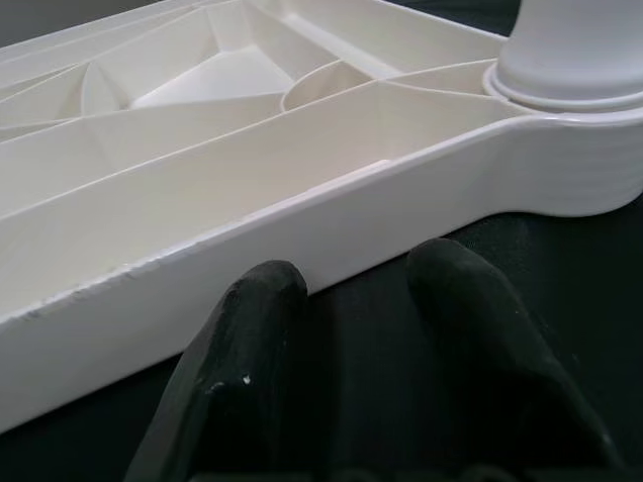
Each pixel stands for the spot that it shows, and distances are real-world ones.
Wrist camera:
[request] Straight-line distance, the point at (x=531, y=41) to the point at (x=620, y=19)? Round it.
[reply] 0.02m.
[request] How far is the point at (x=546, y=222) away from the point at (x=371, y=217)? Round it.
[reply] 0.05m.
[request] How far does the point at (x=546, y=222) lie from the point of view of this shot?
a. 0.24m b. 0.11m c. 0.50m
[reply] b
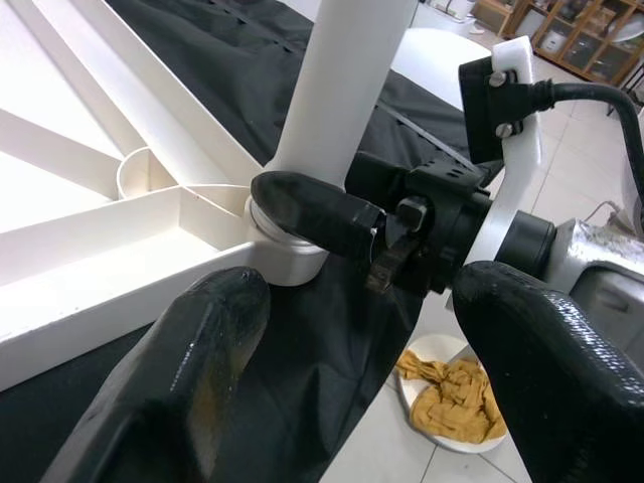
[request] Straight-line distance, the point at (x=398, y=106) to the point at (x=61, y=378)?
a. 0.86m b. 0.45m
[reply] b
[request] How far is the point at (x=105, y=66) away from the point at (x=187, y=48)?
a. 0.06m b. 0.20m c. 0.04m d. 0.11m
[reply] d
[request] How far does the point at (x=105, y=66) lie from the point of view of this shot?
a. 0.34m b. 0.19m
[reply] a
